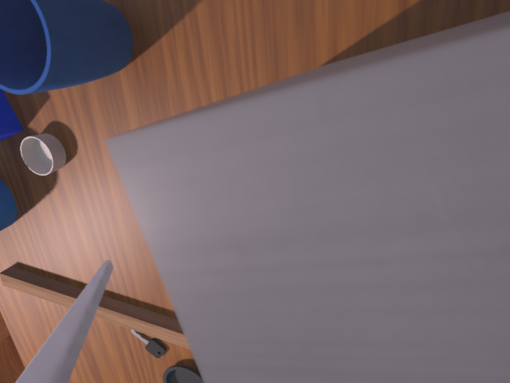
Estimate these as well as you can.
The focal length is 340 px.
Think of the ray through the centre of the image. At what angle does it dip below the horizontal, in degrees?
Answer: 62 deg
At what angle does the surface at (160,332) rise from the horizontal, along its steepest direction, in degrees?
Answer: 0 deg
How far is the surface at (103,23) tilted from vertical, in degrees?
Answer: 6 deg
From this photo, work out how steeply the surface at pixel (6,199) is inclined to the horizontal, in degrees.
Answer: 87 deg
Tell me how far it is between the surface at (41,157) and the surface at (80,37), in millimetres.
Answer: 167 mm
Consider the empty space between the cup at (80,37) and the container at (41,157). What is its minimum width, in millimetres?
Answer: 79 mm
